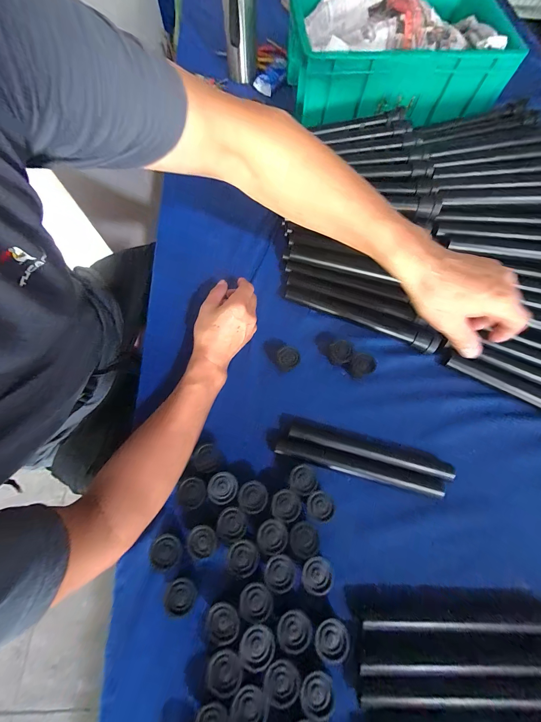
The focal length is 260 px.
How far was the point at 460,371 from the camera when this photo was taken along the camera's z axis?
407mm

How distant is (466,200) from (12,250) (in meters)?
0.589

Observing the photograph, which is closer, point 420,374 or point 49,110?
point 49,110

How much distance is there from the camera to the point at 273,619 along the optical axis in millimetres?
285

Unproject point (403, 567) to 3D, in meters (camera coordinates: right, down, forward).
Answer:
(0.165, 0.255, 0.328)

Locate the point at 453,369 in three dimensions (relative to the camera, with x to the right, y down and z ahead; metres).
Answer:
(0.282, 0.013, 0.409)

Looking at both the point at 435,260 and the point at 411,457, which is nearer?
the point at 435,260

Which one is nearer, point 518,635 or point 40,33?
point 40,33

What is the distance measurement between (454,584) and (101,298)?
0.692 meters

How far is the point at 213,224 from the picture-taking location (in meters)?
0.506

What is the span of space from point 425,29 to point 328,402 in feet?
2.412

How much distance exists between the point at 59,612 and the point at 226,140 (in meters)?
1.459

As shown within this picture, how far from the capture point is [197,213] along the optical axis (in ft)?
1.645

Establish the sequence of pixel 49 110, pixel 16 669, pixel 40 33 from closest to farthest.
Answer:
pixel 40 33
pixel 49 110
pixel 16 669

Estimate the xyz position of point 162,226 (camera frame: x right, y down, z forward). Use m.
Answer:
(-0.202, -0.252, 0.496)

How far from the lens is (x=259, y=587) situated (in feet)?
0.961

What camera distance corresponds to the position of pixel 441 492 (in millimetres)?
337

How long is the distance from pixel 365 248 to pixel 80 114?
0.269 metres

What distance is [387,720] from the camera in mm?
263

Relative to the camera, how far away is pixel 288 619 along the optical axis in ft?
0.919

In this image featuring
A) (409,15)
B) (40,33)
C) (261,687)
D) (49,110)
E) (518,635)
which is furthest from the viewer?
(409,15)

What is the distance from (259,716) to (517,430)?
46.1 cm

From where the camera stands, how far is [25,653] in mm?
844
